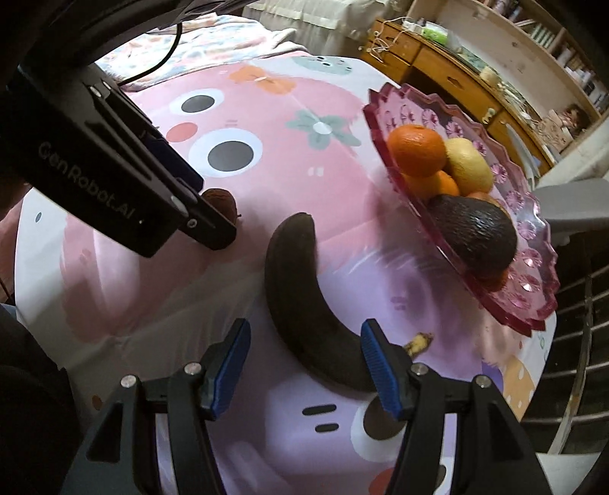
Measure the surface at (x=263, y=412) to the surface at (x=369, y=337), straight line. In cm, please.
8.2 cm
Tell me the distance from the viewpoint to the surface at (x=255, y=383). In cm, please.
12.7 cm
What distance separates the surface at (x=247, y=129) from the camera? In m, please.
0.201 m
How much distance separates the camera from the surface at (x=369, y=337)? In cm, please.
10.4 cm
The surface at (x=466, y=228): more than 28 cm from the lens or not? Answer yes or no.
no
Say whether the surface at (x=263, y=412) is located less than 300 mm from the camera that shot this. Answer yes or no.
yes
